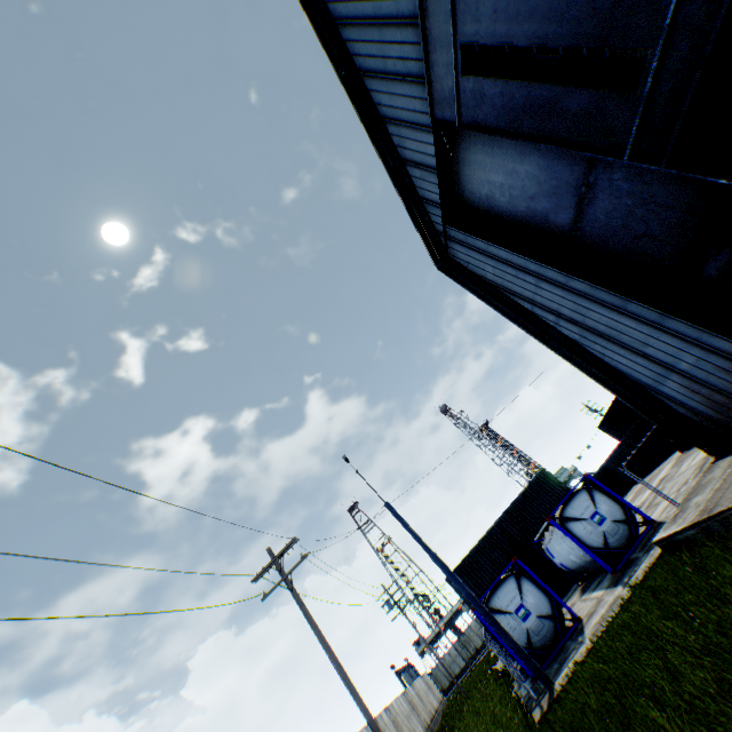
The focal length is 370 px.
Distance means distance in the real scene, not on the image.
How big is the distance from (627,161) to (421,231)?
7.84m

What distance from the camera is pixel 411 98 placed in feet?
35.7

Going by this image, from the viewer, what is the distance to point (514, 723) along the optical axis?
36.2 feet

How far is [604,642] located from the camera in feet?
30.1

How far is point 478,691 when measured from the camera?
77.7ft

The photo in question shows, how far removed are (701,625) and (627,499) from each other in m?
30.8

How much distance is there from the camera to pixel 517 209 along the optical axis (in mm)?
11320

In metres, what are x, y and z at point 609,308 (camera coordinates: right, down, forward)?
(7.06, -1.68, 10.62)

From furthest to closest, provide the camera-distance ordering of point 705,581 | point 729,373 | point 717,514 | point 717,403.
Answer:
point 717,403, point 729,373, point 717,514, point 705,581

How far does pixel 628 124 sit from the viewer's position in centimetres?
715

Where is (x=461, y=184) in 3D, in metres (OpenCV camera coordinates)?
(3.22, -6.12, 12.35)

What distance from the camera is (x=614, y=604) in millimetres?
11852

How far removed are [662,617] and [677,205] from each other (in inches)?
348

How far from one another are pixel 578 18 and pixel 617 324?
7.46m

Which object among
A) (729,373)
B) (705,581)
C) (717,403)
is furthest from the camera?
(717,403)

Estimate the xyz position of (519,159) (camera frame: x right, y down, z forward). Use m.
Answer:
(4.25, -5.71, 10.12)

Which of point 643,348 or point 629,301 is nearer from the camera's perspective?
point 629,301

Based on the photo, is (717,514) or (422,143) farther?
(422,143)

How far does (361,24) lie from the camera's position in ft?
34.2

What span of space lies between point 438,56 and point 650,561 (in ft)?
52.9

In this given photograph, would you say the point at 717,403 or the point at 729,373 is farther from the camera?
the point at 717,403

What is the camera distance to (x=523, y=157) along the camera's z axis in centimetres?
999

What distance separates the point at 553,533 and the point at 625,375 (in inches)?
404
